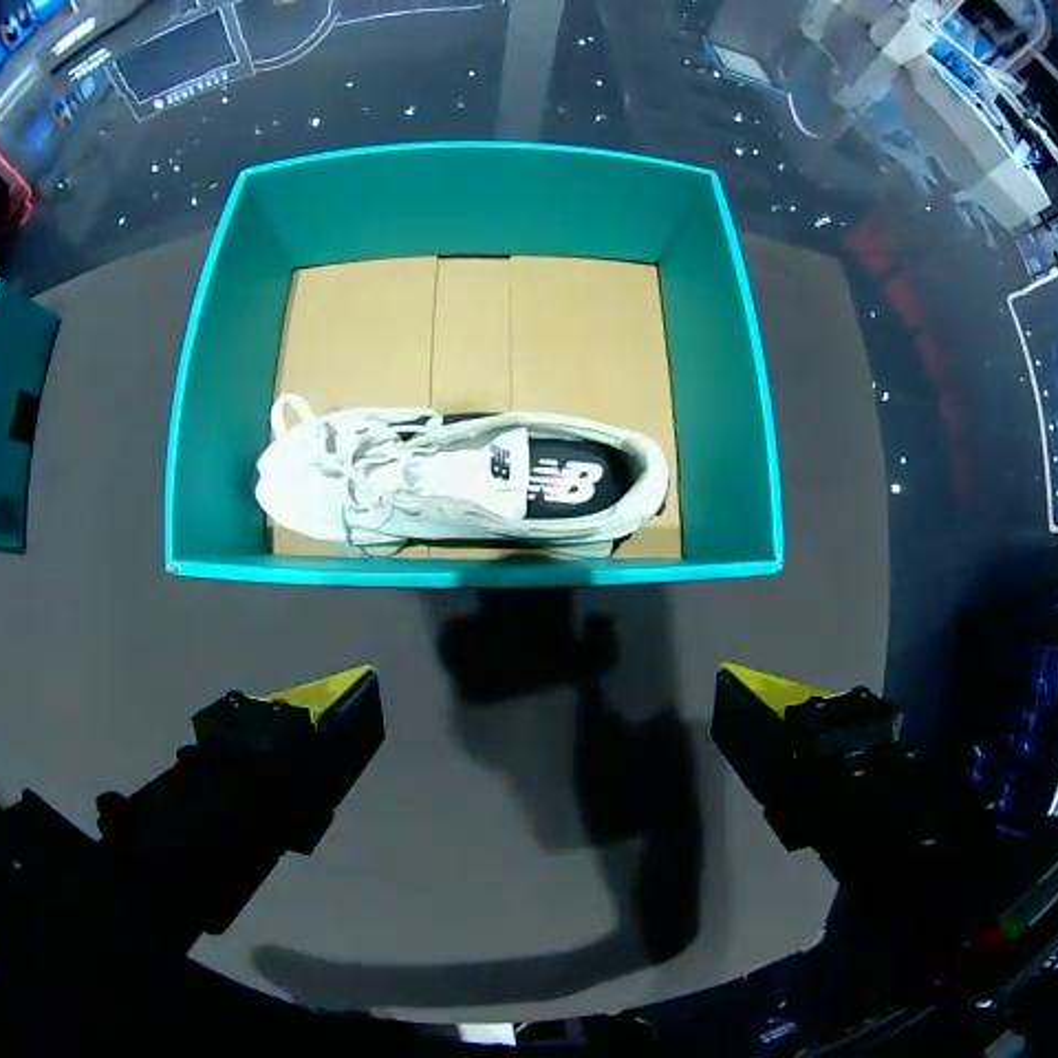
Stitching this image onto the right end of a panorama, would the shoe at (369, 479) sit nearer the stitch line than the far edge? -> Yes
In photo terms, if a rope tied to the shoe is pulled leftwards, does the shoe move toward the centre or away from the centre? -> Away from the centre
